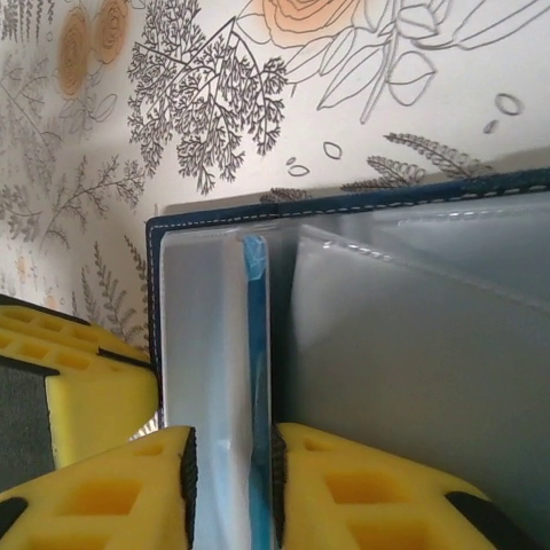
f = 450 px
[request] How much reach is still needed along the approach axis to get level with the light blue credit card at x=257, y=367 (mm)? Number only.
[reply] 13
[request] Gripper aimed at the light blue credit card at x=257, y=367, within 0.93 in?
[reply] Yep
